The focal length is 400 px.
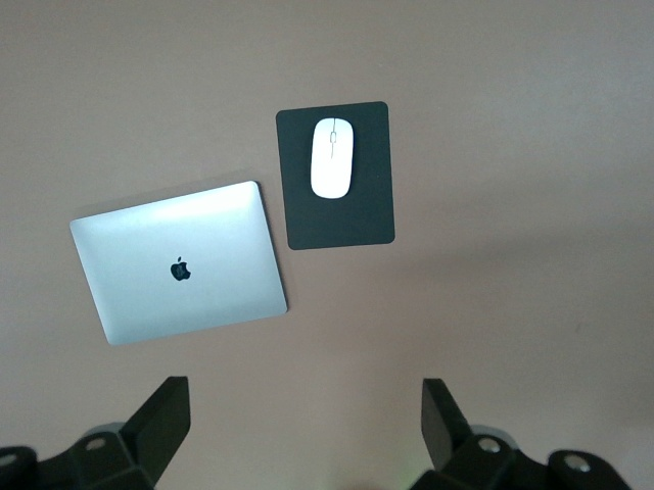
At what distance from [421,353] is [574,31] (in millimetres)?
521

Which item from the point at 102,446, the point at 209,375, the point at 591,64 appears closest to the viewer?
the point at 102,446

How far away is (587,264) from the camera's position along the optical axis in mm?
607

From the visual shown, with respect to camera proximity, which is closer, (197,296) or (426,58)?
(426,58)

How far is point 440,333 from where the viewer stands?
0.633m

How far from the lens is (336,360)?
2.121 feet

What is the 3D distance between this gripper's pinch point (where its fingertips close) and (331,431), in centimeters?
56.3

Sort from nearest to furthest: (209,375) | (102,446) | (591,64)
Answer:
(102,446), (591,64), (209,375)

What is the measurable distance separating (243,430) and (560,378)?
0.534m

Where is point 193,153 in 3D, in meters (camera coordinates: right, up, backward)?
(-0.206, 0.144, -0.594)

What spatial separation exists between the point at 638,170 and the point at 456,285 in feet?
1.025

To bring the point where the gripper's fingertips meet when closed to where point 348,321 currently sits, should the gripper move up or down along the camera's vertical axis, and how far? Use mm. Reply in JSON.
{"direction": "down", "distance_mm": 52}

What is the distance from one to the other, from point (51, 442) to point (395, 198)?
72.6cm

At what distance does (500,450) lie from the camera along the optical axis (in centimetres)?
10.2

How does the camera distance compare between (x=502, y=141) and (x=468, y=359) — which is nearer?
(x=502, y=141)

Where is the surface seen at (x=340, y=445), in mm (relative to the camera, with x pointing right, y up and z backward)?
(18, -336, -675)

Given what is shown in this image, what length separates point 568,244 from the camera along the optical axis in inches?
23.68

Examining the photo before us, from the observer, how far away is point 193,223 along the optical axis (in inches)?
23.78

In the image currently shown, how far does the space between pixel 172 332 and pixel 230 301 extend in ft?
0.369

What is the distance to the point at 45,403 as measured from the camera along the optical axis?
0.676 meters

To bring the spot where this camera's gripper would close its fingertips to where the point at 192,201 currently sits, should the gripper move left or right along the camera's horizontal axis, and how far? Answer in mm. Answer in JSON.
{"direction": "left", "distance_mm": 198}

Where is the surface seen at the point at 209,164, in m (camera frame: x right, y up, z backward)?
(-0.181, 0.128, -0.596)

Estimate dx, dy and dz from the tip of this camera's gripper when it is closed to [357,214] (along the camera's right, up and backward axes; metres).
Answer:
(0.051, 0.115, -0.438)

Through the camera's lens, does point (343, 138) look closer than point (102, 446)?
No

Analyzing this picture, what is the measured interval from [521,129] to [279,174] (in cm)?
36.2

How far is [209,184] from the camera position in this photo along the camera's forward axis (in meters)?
0.602

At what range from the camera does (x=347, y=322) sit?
2.081 ft
